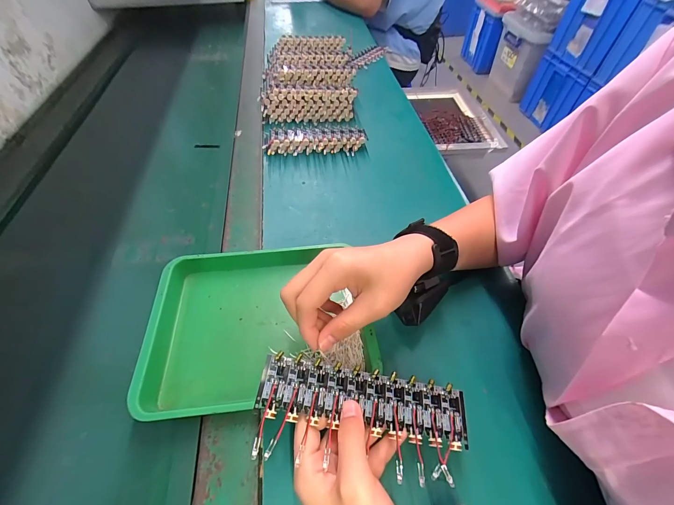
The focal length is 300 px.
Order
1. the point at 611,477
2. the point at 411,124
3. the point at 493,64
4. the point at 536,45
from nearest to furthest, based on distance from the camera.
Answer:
1. the point at 611,477
2. the point at 411,124
3. the point at 536,45
4. the point at 493,64

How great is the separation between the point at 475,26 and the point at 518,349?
2.728 m

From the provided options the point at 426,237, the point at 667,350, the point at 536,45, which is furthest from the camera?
the point at 536,45

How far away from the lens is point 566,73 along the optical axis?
5.280 ft

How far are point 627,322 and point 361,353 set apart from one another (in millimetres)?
193

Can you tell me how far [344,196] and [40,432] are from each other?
651 mm

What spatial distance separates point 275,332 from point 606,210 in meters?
0.279

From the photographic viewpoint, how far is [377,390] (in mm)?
235

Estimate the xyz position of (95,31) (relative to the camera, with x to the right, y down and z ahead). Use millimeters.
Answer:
(-670, -615, 820)

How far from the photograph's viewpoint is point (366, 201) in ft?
1.445

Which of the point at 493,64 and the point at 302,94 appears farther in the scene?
the point at 493,64

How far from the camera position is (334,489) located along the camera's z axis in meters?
0.182

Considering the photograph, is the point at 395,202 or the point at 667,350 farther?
the point at 395,202

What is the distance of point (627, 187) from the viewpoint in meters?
0.173

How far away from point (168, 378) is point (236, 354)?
61 millimetres

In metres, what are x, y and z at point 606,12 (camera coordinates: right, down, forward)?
(1.215, -1.083, 1.331)

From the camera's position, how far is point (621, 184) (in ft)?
0.573

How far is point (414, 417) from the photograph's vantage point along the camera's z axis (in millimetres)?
230

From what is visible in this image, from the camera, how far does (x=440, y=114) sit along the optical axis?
1.001 metres

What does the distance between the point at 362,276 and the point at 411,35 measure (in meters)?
1.250

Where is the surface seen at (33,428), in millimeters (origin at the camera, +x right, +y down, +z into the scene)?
(-511, 296, 498)

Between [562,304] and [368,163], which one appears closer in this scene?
[562,304]

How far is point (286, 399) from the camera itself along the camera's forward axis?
0.719 feet
